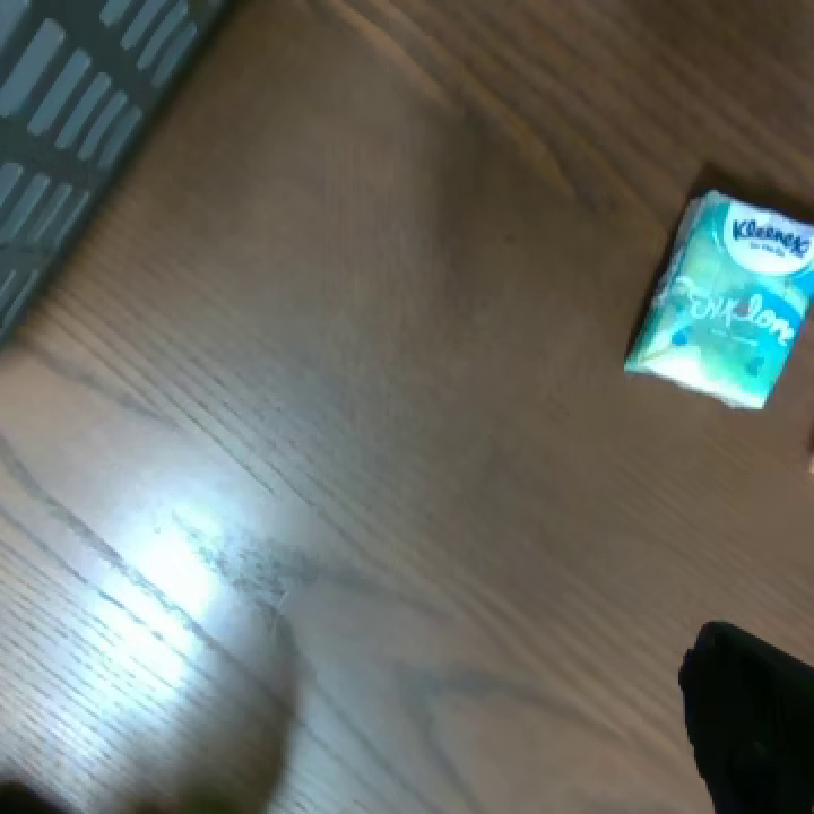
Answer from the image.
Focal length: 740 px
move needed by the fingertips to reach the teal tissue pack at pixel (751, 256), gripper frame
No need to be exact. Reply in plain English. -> To touch the teal tissue pack at pixel (751, 256), the robot must shift its gripper 165 mm to the right, 2 mm up and 207 mm forward.
